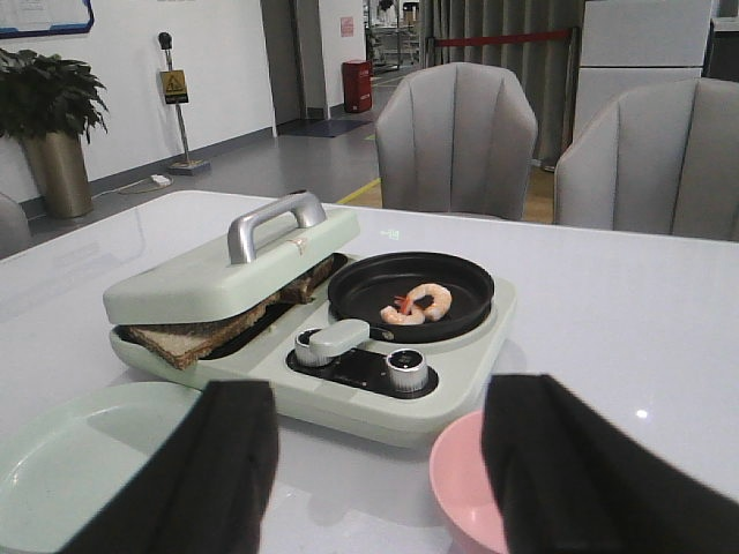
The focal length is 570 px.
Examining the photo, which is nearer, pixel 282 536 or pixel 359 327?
pixel 282 536

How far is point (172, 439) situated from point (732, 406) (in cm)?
53.6

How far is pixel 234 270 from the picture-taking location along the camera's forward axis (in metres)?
0.483

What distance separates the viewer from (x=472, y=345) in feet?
1.604

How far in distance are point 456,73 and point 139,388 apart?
1537 mm

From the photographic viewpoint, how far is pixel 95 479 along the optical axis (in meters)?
0.447

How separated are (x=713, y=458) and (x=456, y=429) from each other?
20.6cm

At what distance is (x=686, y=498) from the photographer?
0.230 ft

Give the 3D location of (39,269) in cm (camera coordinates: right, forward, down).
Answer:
(-48.6, 85.4, 0.9)

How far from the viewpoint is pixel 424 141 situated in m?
1.814

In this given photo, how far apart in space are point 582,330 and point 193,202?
79.5cm

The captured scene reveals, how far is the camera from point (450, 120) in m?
1.810

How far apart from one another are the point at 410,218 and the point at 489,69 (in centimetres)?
100.3

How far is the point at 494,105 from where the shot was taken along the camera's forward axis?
1.732 m

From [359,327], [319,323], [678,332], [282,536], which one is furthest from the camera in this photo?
[678,332]

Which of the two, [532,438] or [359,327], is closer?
[532,438]

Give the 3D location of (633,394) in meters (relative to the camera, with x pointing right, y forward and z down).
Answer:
(0.238, 0.511, 0.116)

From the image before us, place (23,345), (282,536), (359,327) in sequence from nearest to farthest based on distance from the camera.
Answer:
(282,536) → (359,327) → (23,345)

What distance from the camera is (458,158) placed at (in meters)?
1.821

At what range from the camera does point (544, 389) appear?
10.4cm

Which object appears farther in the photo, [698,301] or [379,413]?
[698,301]

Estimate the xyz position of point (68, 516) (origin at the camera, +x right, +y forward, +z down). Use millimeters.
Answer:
(-215, 414, 183)

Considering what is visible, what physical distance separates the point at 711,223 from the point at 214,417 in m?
1.319
